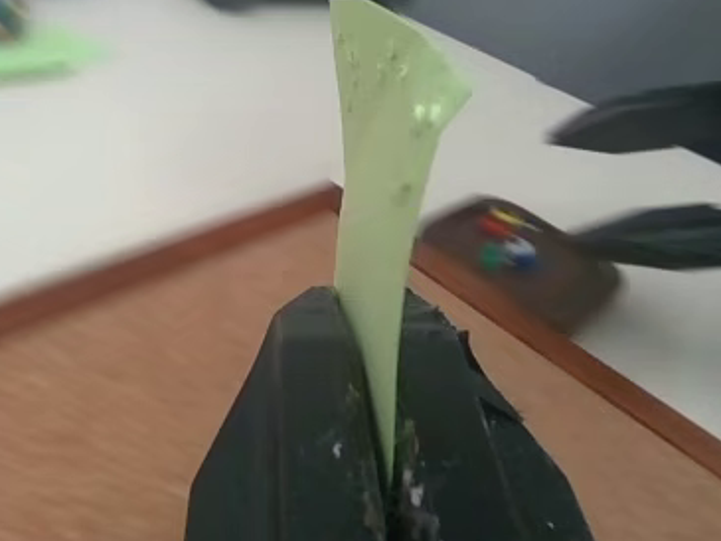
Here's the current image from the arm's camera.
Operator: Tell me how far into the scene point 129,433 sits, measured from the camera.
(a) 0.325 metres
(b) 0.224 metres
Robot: (b) 0.224 metres
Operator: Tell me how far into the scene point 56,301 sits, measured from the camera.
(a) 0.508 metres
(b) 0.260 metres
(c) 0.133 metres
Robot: (b) 0.260 metres
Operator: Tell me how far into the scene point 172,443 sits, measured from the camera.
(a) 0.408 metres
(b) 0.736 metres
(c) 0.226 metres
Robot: (c) 0.226 metres
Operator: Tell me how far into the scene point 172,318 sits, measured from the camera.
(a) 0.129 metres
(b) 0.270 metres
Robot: (b) 0.270 metres
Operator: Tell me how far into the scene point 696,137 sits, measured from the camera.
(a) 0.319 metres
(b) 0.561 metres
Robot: (a) 0.319 metres
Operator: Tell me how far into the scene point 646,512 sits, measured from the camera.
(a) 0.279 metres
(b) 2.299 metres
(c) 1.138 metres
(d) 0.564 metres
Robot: (a) 0.279 metres
